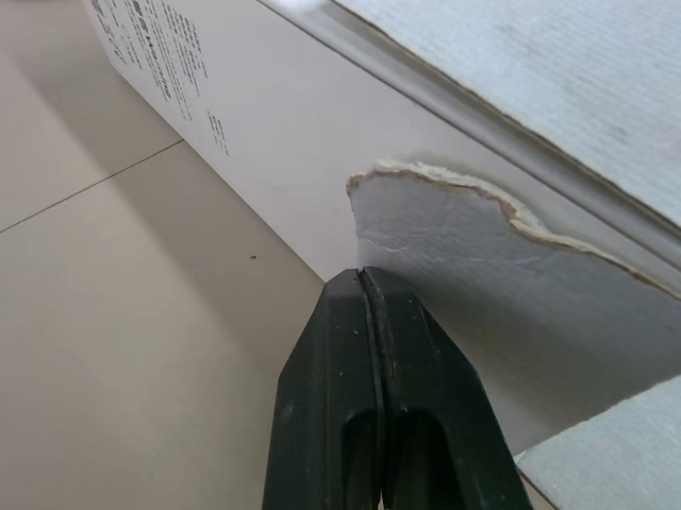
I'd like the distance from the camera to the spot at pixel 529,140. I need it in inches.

Somewhere near 2.3 in.

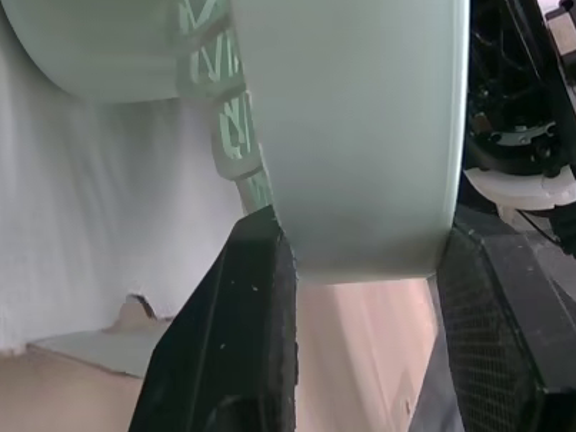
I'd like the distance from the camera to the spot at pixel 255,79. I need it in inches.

Somewhere near 2.6 in.

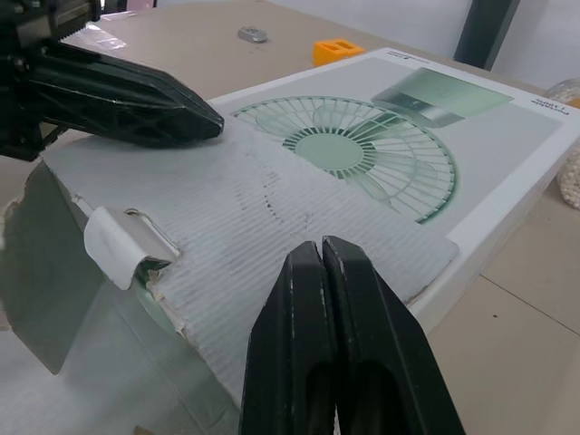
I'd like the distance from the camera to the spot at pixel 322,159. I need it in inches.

Somewhere near 5.9 in.

